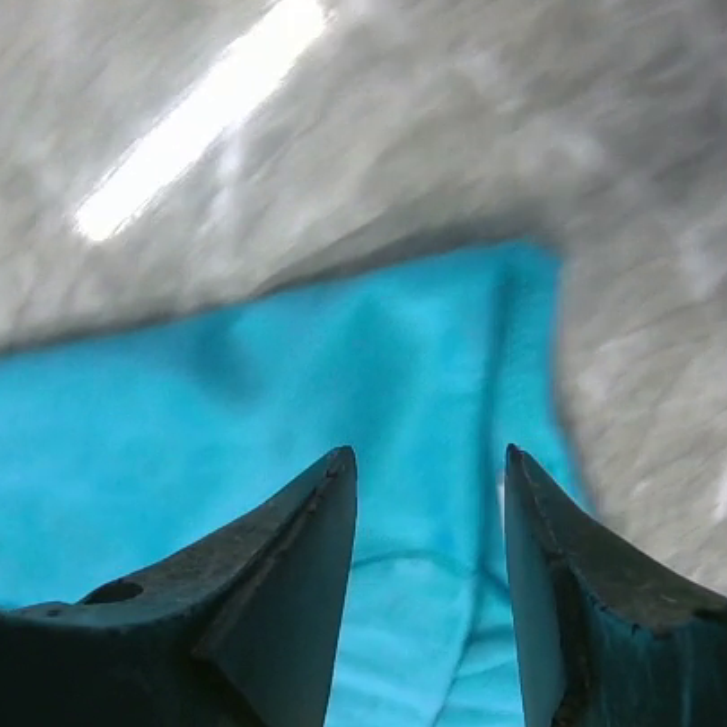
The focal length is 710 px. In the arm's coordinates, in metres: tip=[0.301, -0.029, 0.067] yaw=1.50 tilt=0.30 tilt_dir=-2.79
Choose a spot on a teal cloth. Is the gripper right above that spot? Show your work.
Teal cloth: pixel (33, 476)
Going straight down, the gripper lands at: (459, 341)
Error right in the picture ≈ -0.152 m
Error up in the picture ≈ -0.067 m
Picture right, in the arm's axes = (cos(yaw), sin(yaw)) = (cos(1.50), sin(1.50)) = (0.071, 0.997)
Picture up, in the arm's axes = (-sin(yaw), cos(yaw)) = (-0.997, 0.071)
Move = error right · picture right + error up · picture up = -0.152 · (0.071, 0.997) + (-0.067) · (-0.997, 0.071) = (0.056, -0.156) m
Goal = tip + move = (0.301, -0.029) + (0.056, -0.156) = (0.357, -0.185) m
Distance to move = √(0.056² + (-0.156)²) = 0.166 m
Lined up (within 0.02 m)? 0.166 ≥ 0.02, so no
